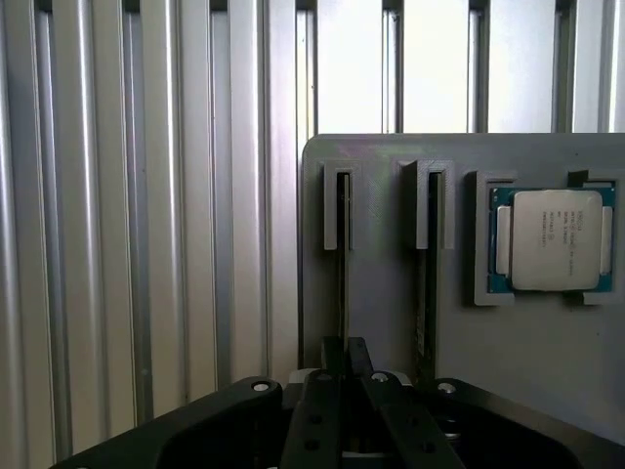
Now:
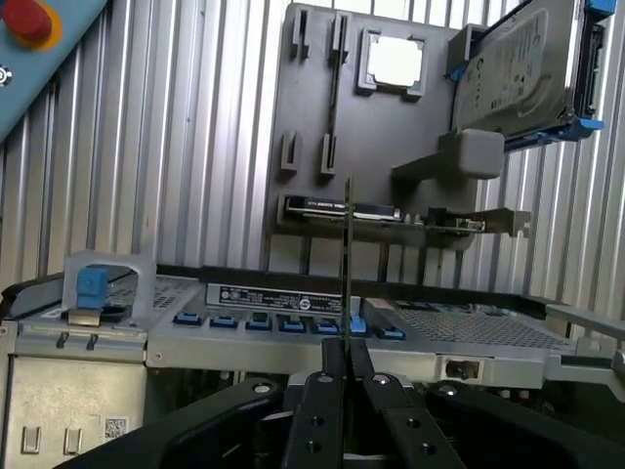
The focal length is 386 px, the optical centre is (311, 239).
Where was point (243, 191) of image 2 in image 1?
out of view
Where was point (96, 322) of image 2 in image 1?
out of view
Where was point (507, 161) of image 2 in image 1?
out of view
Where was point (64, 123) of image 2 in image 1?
out of view
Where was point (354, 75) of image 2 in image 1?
[461, 269]
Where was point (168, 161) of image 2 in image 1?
out of view
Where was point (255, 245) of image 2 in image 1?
out of view
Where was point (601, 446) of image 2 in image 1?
on the gripper
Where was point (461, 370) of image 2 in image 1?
out of view
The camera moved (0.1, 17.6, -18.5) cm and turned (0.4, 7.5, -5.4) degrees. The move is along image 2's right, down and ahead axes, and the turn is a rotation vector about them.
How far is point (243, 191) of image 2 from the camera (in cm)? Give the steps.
Same point in image 1: out of view, so can't triangulate
Depth by eye: about 36.4 cm
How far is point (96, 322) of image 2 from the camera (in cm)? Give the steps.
Same point in image 1: out of view, so can't triangulate
Depth by eye: about 20.1 cm
